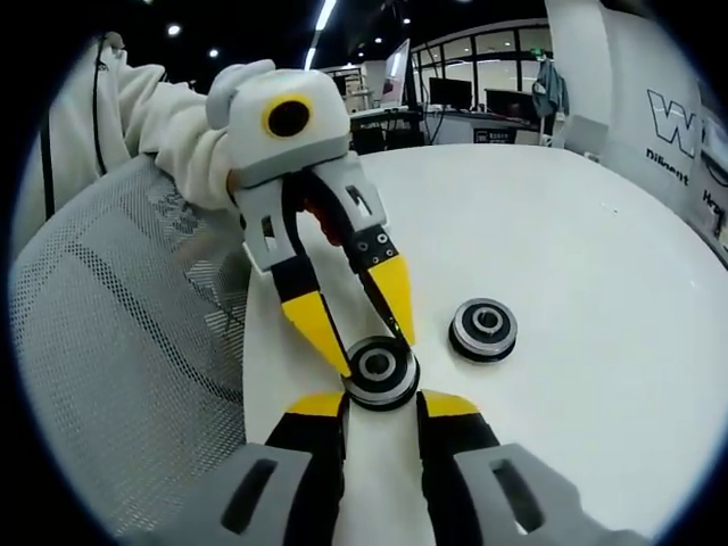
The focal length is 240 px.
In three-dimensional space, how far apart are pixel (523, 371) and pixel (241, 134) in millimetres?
approx 215mm

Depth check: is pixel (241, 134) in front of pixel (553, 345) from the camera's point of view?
yes

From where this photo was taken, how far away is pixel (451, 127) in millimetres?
1799mm, roughly.

